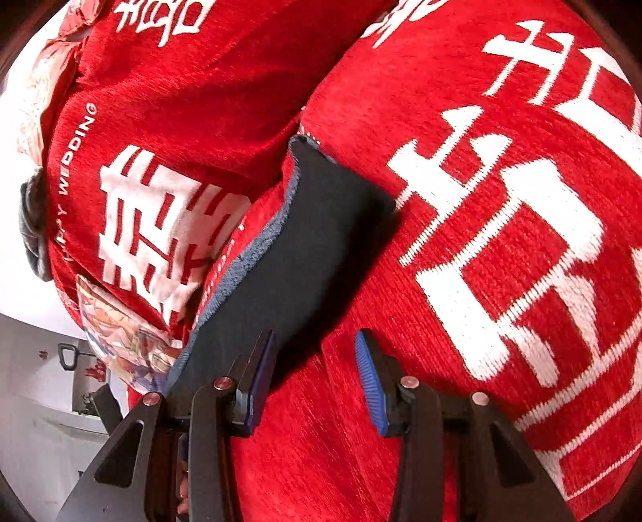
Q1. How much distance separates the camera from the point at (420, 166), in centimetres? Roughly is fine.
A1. 11 cm

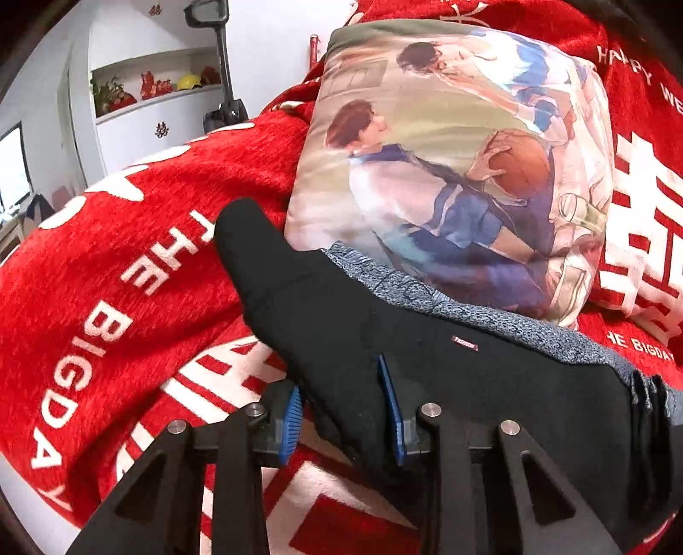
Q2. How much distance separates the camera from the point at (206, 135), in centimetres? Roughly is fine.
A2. 27 cm

